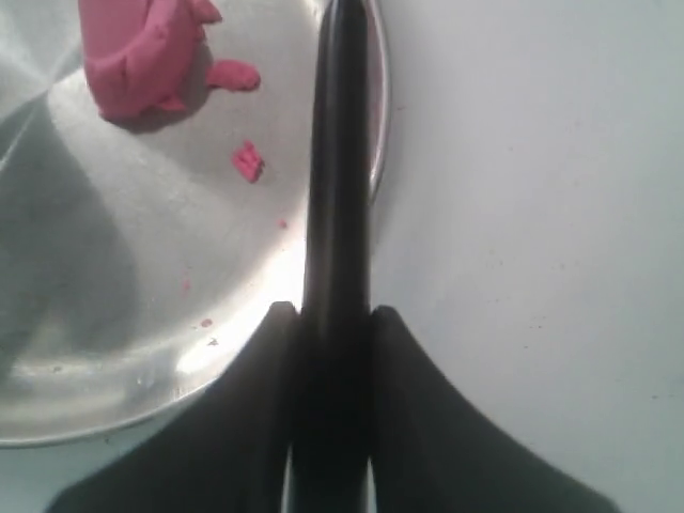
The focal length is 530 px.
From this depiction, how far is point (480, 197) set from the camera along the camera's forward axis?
0.21 m

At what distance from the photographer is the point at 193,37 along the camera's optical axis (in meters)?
0.21

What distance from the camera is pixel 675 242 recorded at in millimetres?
212

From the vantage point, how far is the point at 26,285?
195 millimetres

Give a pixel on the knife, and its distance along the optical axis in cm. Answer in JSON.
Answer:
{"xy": [337, 160], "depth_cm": 11.6}

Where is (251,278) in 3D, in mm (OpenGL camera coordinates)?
(-34, -18, -200)

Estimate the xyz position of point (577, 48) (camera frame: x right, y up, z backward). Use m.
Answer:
(0.101, 0.077, -0.225)

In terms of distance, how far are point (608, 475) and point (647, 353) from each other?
4.8 centimetres

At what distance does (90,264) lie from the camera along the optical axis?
197mm

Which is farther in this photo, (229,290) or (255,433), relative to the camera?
(229,290)

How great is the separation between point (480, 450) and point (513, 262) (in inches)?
5.98

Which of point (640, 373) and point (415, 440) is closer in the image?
point (415, 440)

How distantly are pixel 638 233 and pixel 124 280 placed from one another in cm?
20.0

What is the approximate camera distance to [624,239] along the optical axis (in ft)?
0.69

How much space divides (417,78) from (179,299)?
130 millimetres

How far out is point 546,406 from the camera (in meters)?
0.20

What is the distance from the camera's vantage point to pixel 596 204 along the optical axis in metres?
0.21
